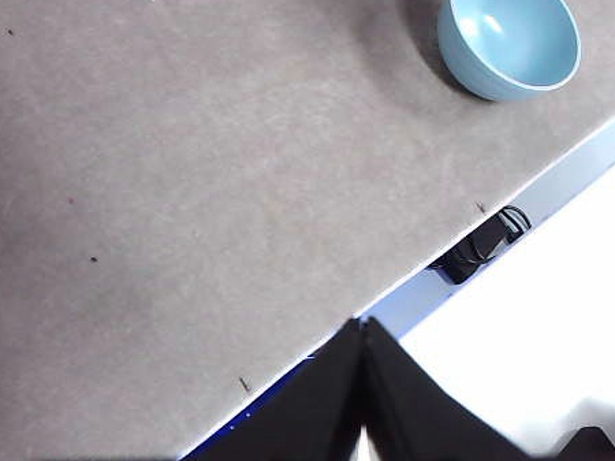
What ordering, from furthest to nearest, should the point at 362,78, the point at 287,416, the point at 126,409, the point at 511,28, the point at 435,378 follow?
the point at 511,28, the point at 362,78, the point at 435,378, the point at 126,409, the point at 287,416

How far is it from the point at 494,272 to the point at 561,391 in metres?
0.093

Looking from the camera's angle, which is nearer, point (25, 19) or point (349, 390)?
point (349, 390)

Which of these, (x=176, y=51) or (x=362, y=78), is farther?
(x=362, y=78)

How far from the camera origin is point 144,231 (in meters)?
0.372

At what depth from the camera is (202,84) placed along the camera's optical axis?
41.5cm

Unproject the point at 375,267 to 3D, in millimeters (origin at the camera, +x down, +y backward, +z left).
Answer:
(25, -415, -46)

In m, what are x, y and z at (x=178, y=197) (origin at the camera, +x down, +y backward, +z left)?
(-0.020, -0.385, 0.078)

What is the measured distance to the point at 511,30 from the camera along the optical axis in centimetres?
51.7

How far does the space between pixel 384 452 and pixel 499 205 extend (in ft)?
1.314

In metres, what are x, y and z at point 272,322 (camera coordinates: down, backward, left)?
(0.055, -0.380, 0.021)

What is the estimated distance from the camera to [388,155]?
449mm

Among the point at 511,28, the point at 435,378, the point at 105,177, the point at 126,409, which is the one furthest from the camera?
the point at 511,28

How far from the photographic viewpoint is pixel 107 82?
0.393 metres

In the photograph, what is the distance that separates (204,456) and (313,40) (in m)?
0.415

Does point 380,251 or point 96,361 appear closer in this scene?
point 96,361

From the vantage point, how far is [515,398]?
16.18 inches

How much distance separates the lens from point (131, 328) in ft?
1.156

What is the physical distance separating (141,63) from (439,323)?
0.846ft

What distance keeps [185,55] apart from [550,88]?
0.261m

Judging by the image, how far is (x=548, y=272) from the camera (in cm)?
45.6

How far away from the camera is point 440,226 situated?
17.52 inches

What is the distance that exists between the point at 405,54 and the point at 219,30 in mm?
148
